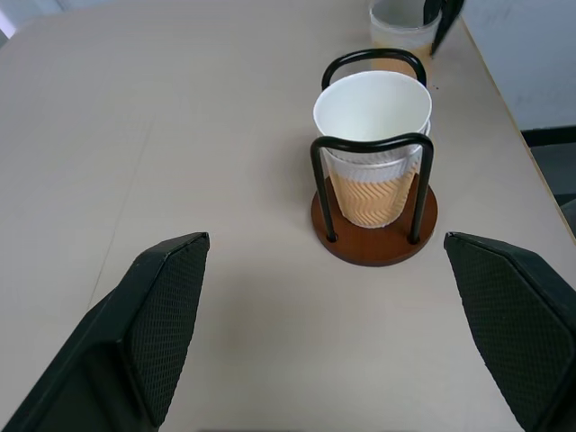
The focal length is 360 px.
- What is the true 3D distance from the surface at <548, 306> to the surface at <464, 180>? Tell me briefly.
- About 27.0 centimetres, straight-line.
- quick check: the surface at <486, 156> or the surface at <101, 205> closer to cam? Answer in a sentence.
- That's the surface at <486, 156>.
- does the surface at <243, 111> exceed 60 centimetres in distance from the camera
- No
